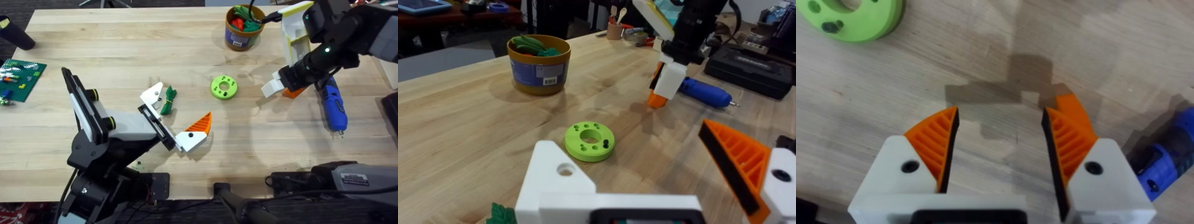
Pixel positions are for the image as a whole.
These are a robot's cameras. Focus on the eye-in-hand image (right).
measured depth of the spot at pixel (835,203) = 328 mm
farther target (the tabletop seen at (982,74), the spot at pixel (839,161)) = The spot at pixel (839,161)
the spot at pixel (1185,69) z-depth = 240 mm
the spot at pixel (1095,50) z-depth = 232 mm
